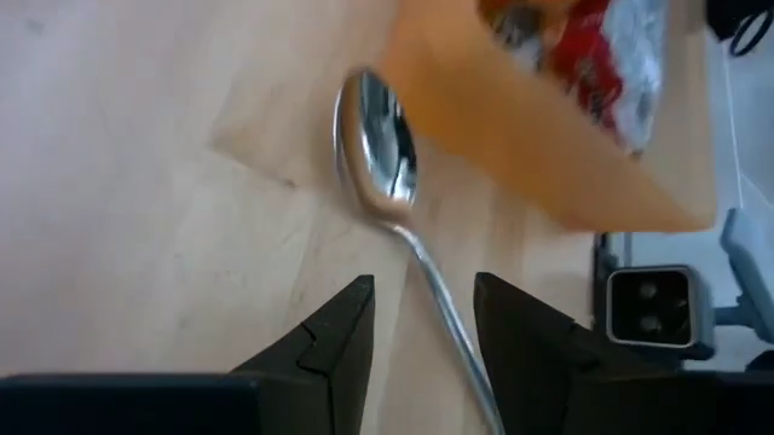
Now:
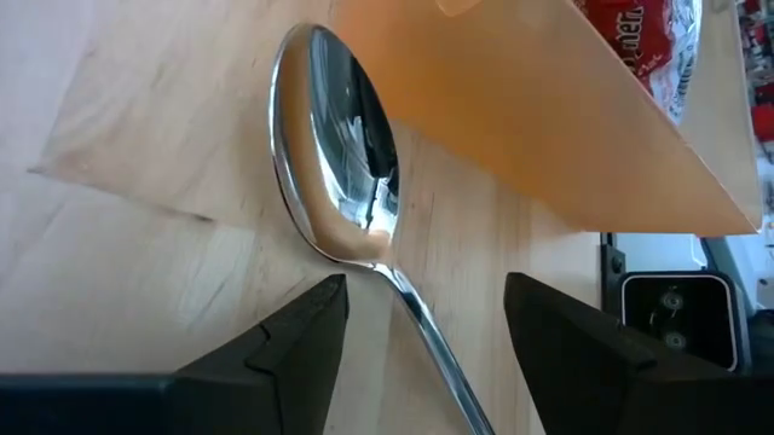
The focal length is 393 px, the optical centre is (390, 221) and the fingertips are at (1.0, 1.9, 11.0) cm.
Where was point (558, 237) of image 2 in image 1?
[551, 235]
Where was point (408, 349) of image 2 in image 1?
[421, 297]
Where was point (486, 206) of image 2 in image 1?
[487, 202]
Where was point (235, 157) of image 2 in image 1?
[311, 148]
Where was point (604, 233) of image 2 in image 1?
[598, 236]
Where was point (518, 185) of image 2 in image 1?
[515, 185]
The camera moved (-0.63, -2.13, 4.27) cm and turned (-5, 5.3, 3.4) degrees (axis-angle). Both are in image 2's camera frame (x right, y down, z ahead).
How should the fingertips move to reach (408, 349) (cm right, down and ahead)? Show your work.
Same point in image 1: (421, 297)
Lens distortion: small
Without the rotation = (421, 297) rotated by (5, -5.3, -3.4) degrees = (388, 261)
Shift in y = 261 - 349 = -88 px
Pixels from centre = 261 - 221 = 40 px
Depth = (focal length × move down - pixels from centre × move ahead) / shift = (393 × (-2.13) - 40 × 4.27) / (-88) = (-837.09 - 170.8) / (-88) = -1007.89 / (-88) = 11.5 cm
Right of the camera = (x - centre x) × depth / focal length = (408 - 390) × 11.5 / 393 = 0.5 cm
Down from the camera = (y - centre y) × depth / focal length = (349 - 221) × 11.5 / 393 = 3.7 cm
From the fingertips = (right, down, depth) - fingertips = (0.5, 3.7, 11.5) - (1.0, 1.9, 11.0) = (-0.5, 1.8, 0.5) cm
Between the fingers? no
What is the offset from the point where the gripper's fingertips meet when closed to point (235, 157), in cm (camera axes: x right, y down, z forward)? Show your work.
Same point in image 1: (311, 148)
Lens distortion: small
Without the rotation = (311, 148) rotated by (5, -5.3, -3.4) degrees = (265, 116)
Shift in y = 116 - 157 = -41 px
Pixels from centre = 116 - 221 = -105 px
Depth = (focal length × move down - pixels from centre × move ahead) / shift = (393 × (-2.13) - (-105) × 4.27) / (-41) = (-837.09 - (-448.35)) / (-41) = -388.74 / (-41) = 9.5 cm
Right of the camera = (x - centre x) × depth / focal length = (235 - 390) × 9.5 / 393 = -3.7 cm
Down from the camera = (y - centre y) × depth / focal length = (157 - 221) × 9.5 / 393 = -1.5 cm
From the fingertips = (right, down, depth) - fingertips = (-3.7, -1.5, 9.5) - (1.0, 1.9, 11.0) = (-4.7, -3.4, -1.5) cm
Between the fingers? no
